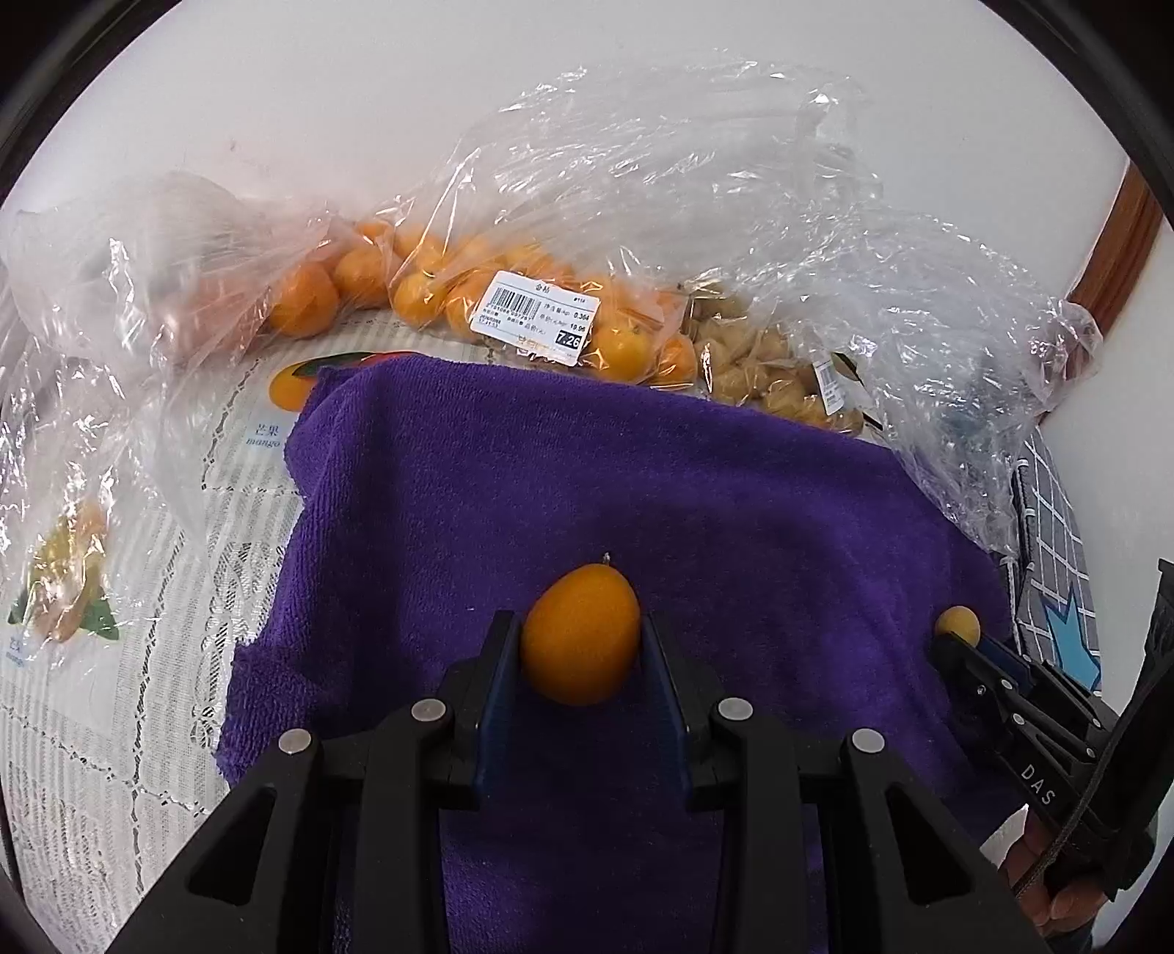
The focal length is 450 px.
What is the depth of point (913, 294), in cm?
19.5
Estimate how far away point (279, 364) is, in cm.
18.0
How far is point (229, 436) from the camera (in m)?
0.15
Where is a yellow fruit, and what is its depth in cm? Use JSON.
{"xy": [958, 626], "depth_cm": 16.2}
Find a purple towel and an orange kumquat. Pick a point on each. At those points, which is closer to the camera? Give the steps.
Purple towel: at (588, 485), depth ≈ 17.5 cm
Orange kumquat: at (580, 635), depth ≈ 11.0 cm
Compare the depths: 11.0 < 17.5
Closer to the camera: orange kumquat
